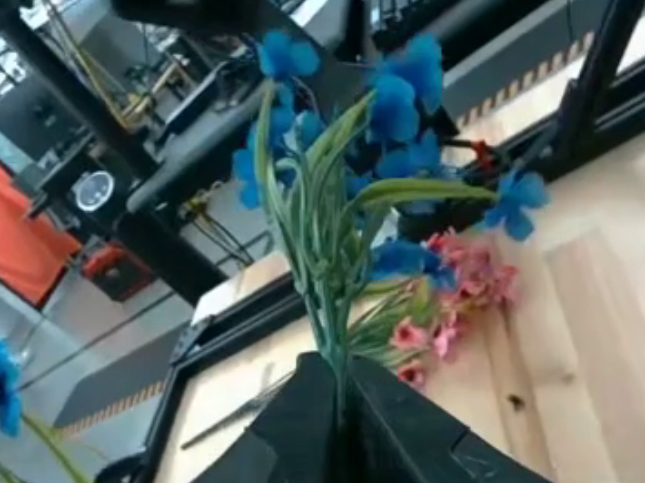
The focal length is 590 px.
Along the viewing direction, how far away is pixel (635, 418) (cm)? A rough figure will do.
That's 33cm.
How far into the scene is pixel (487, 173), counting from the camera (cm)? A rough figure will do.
Looks like 56cm.
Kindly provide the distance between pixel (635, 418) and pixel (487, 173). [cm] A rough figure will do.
Best guess: 28cm.
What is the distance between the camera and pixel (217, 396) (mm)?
It's roughly 639mm from the lens.
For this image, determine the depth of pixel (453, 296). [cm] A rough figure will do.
Roughly 45cm.
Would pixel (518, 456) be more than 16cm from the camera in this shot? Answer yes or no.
Yes
